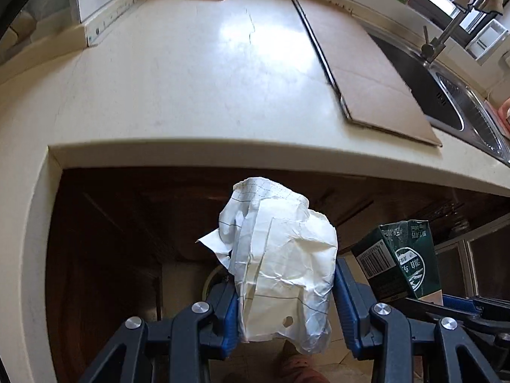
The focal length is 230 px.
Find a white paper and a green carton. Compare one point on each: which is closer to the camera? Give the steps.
White paper: at (277, 246), depth ≈ 9.5 cm
Green carton: at (408, 253), depth ≈ 12.1 cm
Depths: 9.5 < 12.1
Closer to the camera: white paper
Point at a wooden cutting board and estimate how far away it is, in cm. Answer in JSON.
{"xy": [377, 96], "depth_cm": 26.4}
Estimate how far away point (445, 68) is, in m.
0.602
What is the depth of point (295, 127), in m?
0.204
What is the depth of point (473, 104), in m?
0.598
